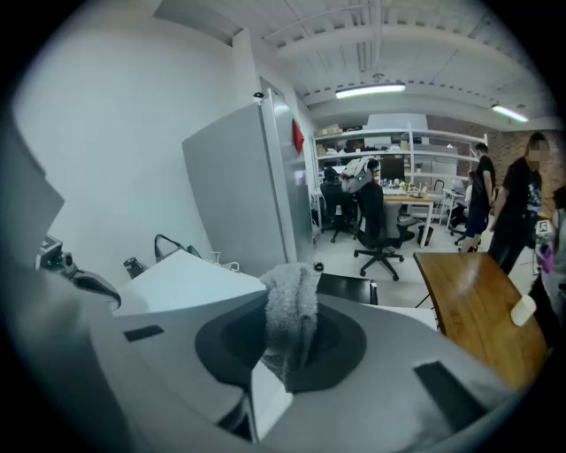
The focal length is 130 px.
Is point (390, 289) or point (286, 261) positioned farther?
point (390, 289)

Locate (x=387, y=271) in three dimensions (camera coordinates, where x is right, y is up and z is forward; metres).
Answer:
(1.228, -0.555, 1.294)

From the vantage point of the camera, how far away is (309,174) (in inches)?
104.12

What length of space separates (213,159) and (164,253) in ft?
1.85

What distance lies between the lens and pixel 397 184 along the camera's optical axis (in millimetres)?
1855

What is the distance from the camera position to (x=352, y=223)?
2.21 m

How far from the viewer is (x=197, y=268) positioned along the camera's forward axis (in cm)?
31.5

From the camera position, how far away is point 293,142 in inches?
21.83

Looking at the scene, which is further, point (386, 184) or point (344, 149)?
point (344, 149)

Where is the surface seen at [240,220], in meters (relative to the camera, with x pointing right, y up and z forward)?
(-0.205, 0.016, 0.612)

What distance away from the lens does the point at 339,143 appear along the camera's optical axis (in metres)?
2.70

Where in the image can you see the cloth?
(289, 310)

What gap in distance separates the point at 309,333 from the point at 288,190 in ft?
1.57

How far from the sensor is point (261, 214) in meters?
0.56

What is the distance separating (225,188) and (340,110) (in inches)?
134.11

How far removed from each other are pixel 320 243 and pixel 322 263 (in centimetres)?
48.8

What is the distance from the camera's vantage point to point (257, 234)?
0.61 m

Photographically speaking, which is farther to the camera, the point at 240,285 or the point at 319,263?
the point at 319,263
